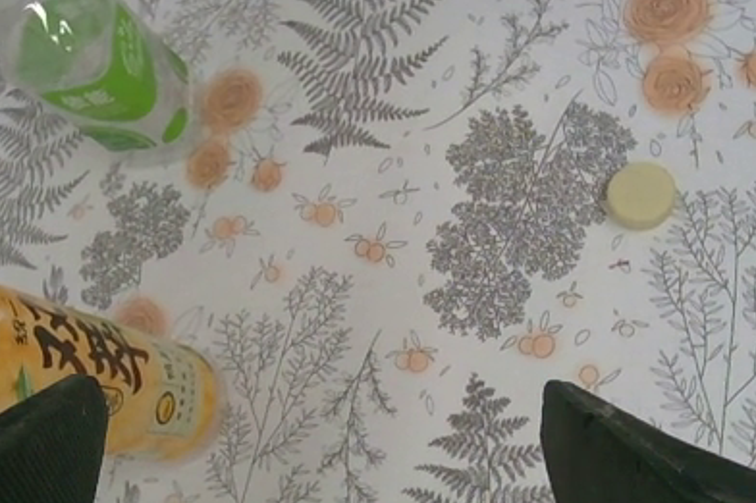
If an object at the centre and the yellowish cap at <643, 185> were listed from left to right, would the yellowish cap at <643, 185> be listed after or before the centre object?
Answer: after
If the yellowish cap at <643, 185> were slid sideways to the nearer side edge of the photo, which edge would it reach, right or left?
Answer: right
